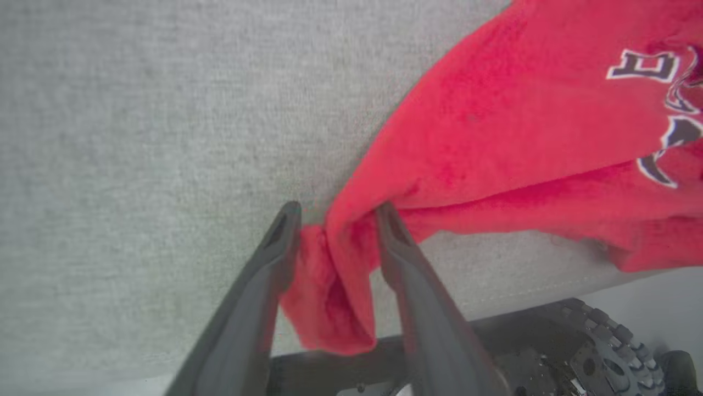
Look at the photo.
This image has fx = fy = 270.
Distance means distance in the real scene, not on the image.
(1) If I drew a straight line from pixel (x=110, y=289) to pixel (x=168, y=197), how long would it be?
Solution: Estimated: 1.8 inches.
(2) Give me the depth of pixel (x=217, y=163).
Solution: Depth: 4.4 inches.
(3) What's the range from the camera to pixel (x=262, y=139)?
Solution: About 4.5 inches.
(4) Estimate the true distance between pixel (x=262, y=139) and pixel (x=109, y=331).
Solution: About 4.0 inches apart.
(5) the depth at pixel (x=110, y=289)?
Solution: Estimated at 4.2 inches.
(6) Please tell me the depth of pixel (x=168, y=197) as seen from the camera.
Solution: Looks like 4.3 inches.
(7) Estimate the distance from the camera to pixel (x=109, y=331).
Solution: Around 4.2 inches.
